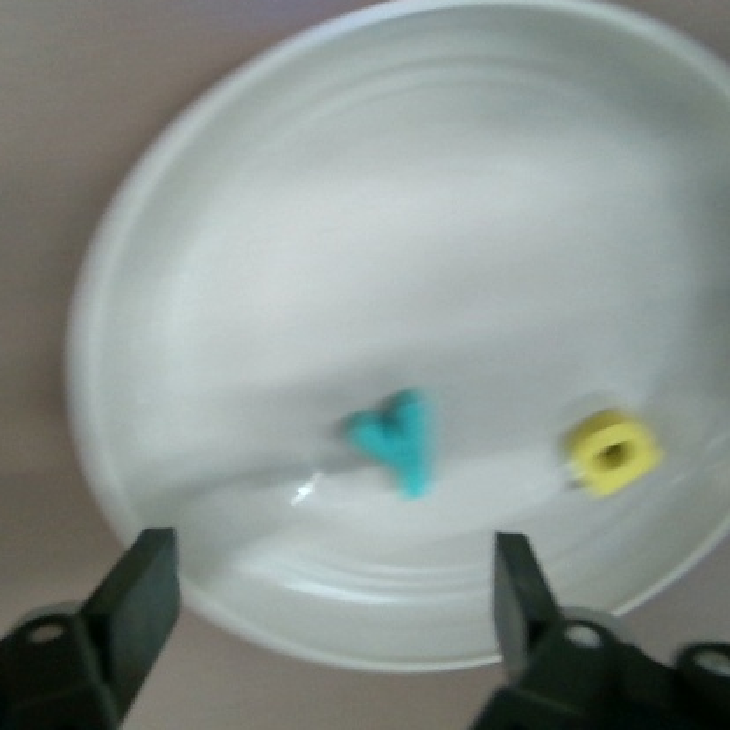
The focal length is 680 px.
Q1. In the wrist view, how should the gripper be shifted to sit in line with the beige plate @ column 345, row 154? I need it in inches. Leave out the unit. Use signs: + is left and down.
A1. [-0.1, -3.9]

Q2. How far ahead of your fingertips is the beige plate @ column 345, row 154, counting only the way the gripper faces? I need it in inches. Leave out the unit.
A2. 0.7

